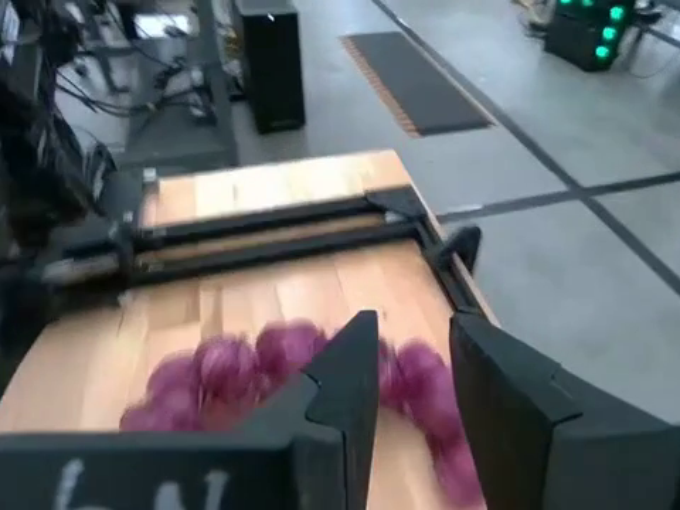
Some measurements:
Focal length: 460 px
Say whether the grapes located at (x=286, y=344) sits closer to the lens than the point at (x=675, y=179) does. Answer yes or no.
yes
Between the point at (x=482, y=88) and the point at (x=468, y=197), which is at greater depth?
point at (x=482, y=88)
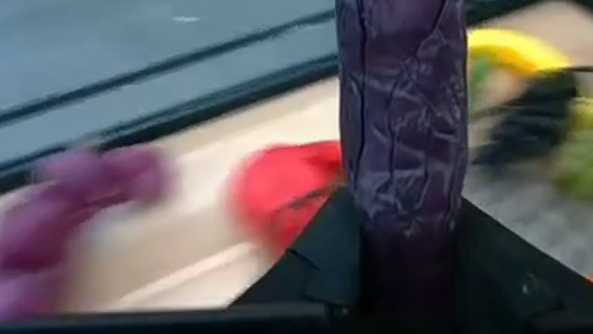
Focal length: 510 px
Say whether the point at (x=266, y=264) sits closer to the lens than the dark purple eggplant located at (x=393, y=33) does. Answer yes or no.
no
Between the point at (x=543, y=304) and the point at (x=357, y=152), which is at greater depth?
point at (x=357, y=152)
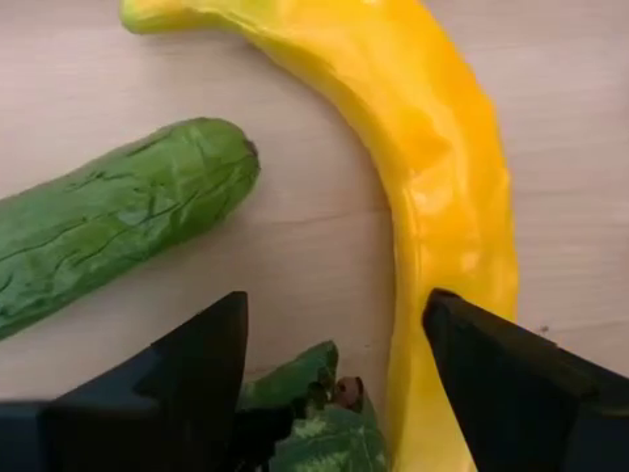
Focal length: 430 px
Say whether the point at (x=315, y=291) sits closer to the lens than the banana located at (x=439, y=197) does. Answer yes or no.
no
Between the point at (x=606, y=350) and the point at (x=469, y=274), which is at greater depth?
point at (x=606, y=350)
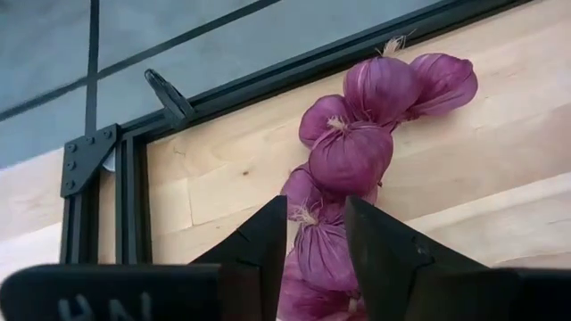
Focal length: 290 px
Say whether the black frame rail located at (x=125, y=178) sits closer to the lens than the point at (x=378, y=272) does. Answer yes or no.
no
Between the point at (x=103, y=13) and the point at (x=558, y=251), which is at greater depth?
point at (x=103, y=13)
